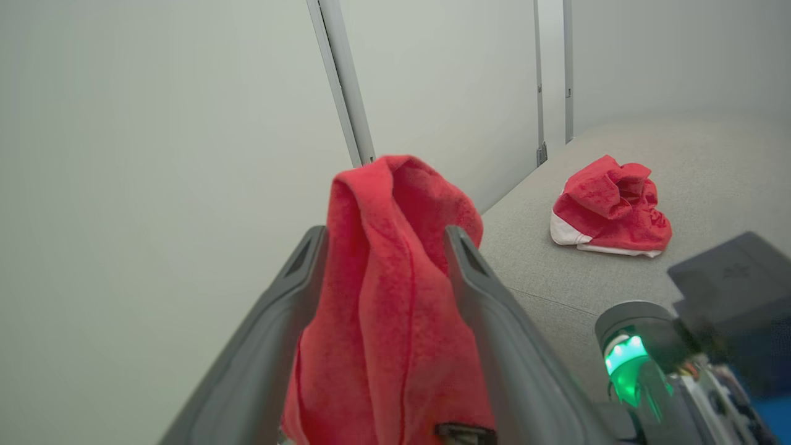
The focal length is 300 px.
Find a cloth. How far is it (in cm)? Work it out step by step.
Pixel: (608, 220)
Opposite edges: (608, 252), (617, 164)
Size in the image = sqrt((617 - 608)^2 + (252 - 164)^2) = 88 px
Actual size ≈ 12.5 cm
Depth = focal length * actual size / size in the image = 300 * 12.5 / 88 = 42.6 cm
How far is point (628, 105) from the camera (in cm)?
117.3
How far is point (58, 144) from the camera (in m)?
0.35
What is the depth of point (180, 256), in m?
0.47
